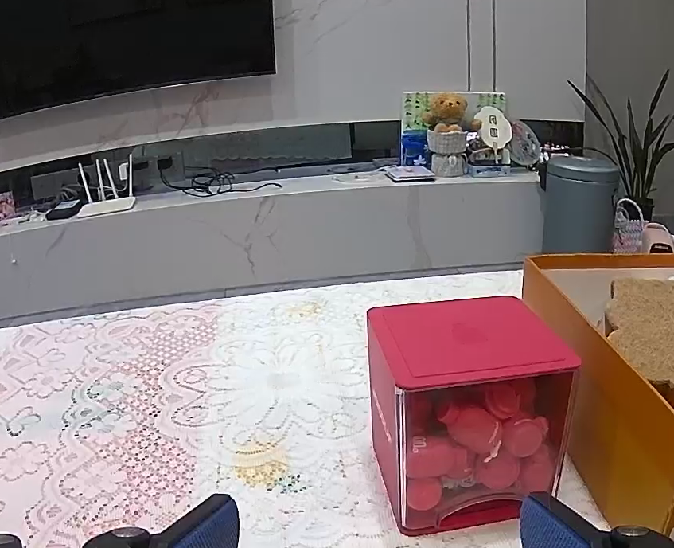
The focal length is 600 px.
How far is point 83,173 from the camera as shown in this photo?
6.386 feet

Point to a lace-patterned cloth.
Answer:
(99, 402)

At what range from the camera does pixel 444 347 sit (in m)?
0.37

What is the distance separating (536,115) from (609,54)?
1.362 ft

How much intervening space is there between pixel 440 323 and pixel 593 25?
6.970 ft

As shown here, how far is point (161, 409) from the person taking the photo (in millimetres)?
532

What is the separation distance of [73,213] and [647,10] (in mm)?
2288

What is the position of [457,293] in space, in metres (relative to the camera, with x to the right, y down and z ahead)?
(0.153, 0.023, 0.746)

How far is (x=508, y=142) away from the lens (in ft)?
6.79

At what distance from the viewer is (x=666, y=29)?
205.0cm

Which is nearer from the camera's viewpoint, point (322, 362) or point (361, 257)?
point (322, 362)

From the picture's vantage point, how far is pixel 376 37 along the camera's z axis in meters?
1.97

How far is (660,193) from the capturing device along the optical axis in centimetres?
231.3

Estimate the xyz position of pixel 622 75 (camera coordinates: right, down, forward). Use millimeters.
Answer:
(1108, -832, 2103)

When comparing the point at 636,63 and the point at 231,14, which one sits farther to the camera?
the point at 636,63

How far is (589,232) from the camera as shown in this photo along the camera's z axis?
1799 millimetres

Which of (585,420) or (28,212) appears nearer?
(585,420)

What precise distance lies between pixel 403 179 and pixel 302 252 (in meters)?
0.41
